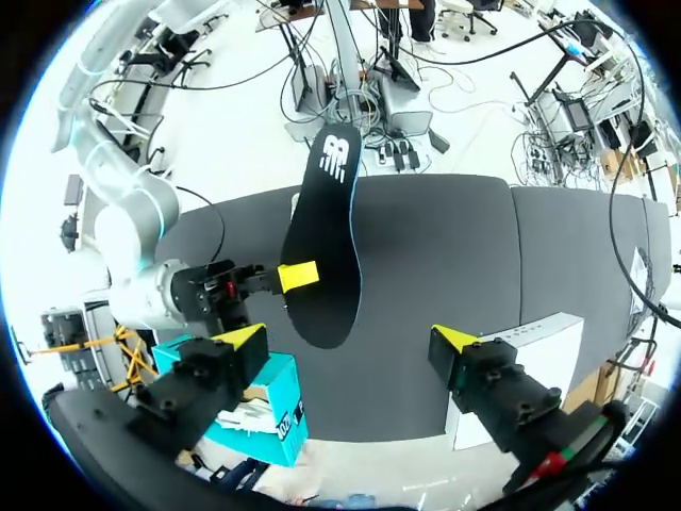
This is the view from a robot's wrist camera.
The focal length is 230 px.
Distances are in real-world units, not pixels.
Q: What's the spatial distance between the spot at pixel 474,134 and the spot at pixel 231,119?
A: 185.6cm.
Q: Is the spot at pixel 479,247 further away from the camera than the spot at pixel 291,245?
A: Yep.
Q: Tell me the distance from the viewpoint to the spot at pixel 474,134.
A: 117.3cm.
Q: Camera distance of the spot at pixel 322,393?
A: 48.8cm.
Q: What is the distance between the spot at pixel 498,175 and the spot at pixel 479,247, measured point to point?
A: 108.2cm.
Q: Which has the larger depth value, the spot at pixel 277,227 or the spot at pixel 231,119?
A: The spot at pixel 231,119.
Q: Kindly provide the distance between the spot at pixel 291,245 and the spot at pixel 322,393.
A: 44.6cm.
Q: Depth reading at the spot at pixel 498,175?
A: 114.1cm.
